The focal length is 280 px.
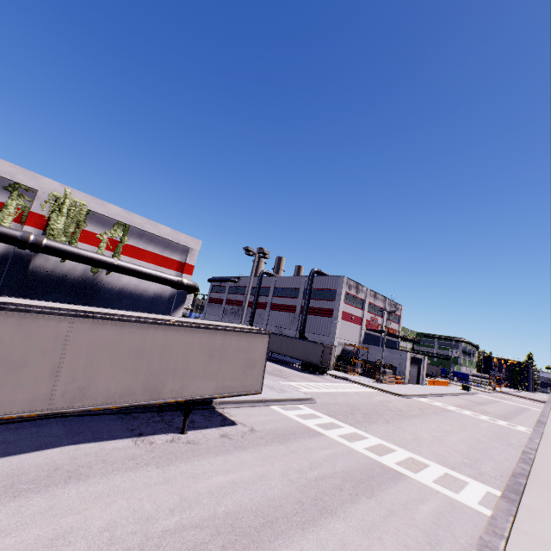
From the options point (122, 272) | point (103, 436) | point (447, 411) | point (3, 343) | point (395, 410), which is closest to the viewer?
point (3, 343)

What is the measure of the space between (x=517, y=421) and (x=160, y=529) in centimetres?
3864

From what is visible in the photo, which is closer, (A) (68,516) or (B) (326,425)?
(A) (68,516)

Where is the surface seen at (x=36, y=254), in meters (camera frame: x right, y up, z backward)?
(-15.74, 1.39, -18.16)

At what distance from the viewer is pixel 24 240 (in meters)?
16.6

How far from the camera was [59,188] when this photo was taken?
1881 cm

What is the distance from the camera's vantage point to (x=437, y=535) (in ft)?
23.4

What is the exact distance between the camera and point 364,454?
11.7 m

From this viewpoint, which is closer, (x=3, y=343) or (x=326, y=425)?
(x=3, y=343)

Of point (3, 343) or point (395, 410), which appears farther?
point (395, 410)

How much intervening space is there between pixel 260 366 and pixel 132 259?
15523mm

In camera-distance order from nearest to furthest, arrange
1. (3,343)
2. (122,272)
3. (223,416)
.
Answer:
1. (3,343)
2. (223,416)
3. (122,272)

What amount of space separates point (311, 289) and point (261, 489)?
40406 mm

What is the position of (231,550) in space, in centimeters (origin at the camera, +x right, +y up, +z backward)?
(-87, -537, -538)

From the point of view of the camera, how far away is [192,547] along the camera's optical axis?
5.28 metres

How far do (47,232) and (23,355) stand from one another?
1497cm

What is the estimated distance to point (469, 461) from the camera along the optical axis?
43.9 ft

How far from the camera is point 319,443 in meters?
11.9

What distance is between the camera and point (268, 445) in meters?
10.6

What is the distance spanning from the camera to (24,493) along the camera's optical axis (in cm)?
588

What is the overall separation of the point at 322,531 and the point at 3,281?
21.4 metres

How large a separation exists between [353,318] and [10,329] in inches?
1788

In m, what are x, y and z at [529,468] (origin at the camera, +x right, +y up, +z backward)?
(1.33, -1.01, -1.45)
